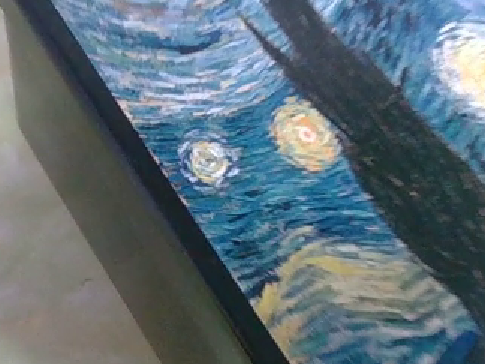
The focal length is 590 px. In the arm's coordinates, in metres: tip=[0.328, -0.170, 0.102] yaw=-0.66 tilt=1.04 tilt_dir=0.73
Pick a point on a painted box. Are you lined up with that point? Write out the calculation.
Painted box: pixel (394, 57)
Spot straight below the gripper: (252, 329)
Error right in the picture ≈ 0.032 m
Error up in the picture ≈ 0.062 m
Picture right, in the arm's axes = (cos(yaw), sin(yaw)) = (cos(-0.66), sin(-0.66)) = (0.790, -0.613)
Picture up, in the arm's axes = (-sin(yaw), cos(yaw)) = (0.613, 0.790)
Move = error right * picture right + error up * picture up = 0.032 * (0.790, -0.613) + 0.062 * (0.613, 0.790) = (0.063, 0.029) m
Target = tip + move = (0.328, -0.170) + (0.063, 0.029) = (0.391, -0.141) m
Length of the move = sqrt(0.063^2 + 0.029^2) = 0.069 m
Lined up (within 0.02 m)? 0.069 >= 0.02, so no
